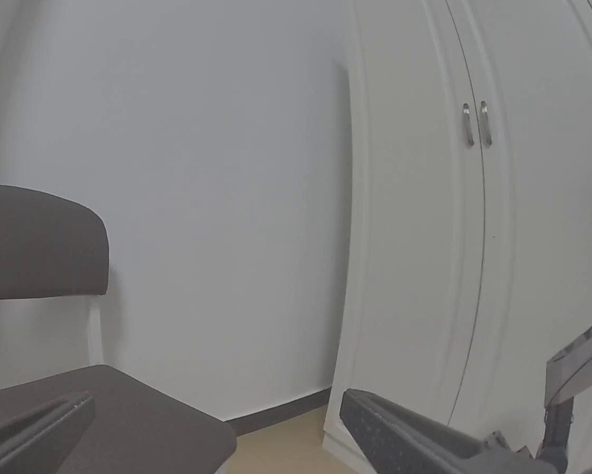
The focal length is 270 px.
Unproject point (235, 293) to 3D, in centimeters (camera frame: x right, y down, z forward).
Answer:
(-18.9, 18.1, 85.2)

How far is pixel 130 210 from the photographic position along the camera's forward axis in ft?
2.052

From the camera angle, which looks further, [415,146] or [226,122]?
[226,122]

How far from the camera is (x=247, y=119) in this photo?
0.883 meters

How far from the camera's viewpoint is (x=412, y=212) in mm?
756

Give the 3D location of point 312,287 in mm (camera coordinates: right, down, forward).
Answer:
(68, 196, 1093)

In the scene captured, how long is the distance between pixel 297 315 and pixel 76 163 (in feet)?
2.958

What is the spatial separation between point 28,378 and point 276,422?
933mm

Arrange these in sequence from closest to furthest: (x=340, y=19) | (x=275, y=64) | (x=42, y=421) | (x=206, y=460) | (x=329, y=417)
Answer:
1. (x=42, y=421)
2. (x=206, y=460)
3. (x=329, y=417)
4. (x=275, y=64)
5. (x=340, y=19)

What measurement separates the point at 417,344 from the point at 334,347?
576 millimetres

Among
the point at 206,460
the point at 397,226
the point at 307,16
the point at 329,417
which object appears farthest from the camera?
the point at 307,16

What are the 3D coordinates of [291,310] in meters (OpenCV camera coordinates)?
(-0.010, 0.277, 1.021)

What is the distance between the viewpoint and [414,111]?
0.757 metres

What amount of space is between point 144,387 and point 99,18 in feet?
3.243

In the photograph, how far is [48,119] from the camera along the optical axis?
0.470 m

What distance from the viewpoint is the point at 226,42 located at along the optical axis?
0.828m

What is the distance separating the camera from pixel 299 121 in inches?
41.15

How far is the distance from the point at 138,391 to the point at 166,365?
33.0cm

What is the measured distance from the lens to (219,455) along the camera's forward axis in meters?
0.289

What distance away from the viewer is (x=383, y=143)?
83.4cm

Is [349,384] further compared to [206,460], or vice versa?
[349,384]

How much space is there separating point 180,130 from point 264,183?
1.080ft

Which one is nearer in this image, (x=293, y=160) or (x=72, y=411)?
(x=72, y=411)
